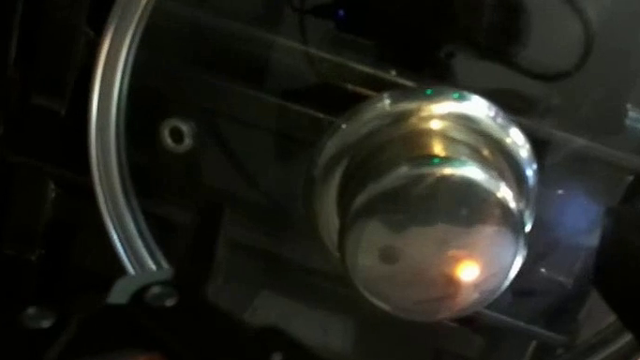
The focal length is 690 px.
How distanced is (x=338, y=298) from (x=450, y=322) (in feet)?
0.143

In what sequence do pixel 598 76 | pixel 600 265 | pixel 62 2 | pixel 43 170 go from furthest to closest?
pixel 43 170
pixel 62 2
pixel 598 76
pixel 600 265

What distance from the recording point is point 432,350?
271 mm

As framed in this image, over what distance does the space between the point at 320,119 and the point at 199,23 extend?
0.158 feet

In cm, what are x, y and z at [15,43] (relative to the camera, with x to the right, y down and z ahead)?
(-10.6, -4.8, 23.3)

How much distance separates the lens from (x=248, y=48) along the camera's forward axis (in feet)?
0.682

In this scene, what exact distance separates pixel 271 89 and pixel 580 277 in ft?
0.382

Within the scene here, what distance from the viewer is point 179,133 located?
0.731ft

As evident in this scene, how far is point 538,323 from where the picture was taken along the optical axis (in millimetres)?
239

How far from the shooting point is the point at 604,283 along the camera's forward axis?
163mm

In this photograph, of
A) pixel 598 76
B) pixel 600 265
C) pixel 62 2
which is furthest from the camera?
pixel 62 2

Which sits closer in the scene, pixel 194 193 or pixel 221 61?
pixel 221 61

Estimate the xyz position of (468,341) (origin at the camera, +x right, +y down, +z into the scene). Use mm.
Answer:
(56, 61, 266)

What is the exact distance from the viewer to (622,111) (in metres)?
0.210

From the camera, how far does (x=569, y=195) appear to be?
8.63 inches

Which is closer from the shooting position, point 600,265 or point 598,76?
point 600,265

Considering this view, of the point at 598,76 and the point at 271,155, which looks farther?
the point at 271,155

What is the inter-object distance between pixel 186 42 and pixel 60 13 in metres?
0.055

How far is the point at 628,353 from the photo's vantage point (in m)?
0.218

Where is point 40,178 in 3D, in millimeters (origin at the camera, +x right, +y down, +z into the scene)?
(-105, -1, 253)

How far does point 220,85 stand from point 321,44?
3.5 centimetres

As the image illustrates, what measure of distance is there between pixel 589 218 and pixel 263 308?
11.8cm

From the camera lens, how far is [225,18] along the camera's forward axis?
201mm
